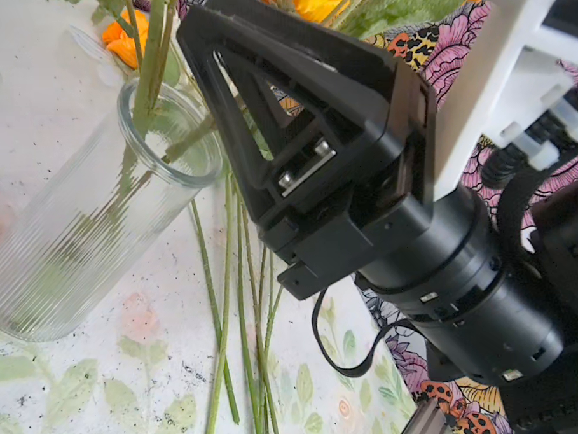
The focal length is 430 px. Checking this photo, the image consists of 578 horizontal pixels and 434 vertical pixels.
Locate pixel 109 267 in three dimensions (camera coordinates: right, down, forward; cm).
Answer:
(-11.9, 3.1, 26.8)

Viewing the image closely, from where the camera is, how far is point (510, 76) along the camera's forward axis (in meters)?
0.15

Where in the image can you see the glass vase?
[78, 228]

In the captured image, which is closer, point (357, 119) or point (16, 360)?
point (357, 119)

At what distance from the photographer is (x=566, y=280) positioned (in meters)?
0.18

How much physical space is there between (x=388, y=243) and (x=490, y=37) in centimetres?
6.6

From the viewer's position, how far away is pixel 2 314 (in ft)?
0.93

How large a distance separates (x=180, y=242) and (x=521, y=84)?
39.3 centimetres

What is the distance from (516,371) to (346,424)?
15.60 inches

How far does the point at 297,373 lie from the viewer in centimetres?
52.6

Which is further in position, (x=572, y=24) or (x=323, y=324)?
(x=323, y=324)

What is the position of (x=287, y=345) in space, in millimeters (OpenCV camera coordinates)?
(-5, 155, 536)

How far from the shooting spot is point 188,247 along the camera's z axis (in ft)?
1.60

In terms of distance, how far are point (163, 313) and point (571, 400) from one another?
33.1 cm

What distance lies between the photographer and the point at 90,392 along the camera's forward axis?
32.1cm

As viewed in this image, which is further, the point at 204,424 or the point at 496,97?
the point at 204,424

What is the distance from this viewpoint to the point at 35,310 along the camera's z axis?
0.921ft

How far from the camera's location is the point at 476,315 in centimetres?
19.0
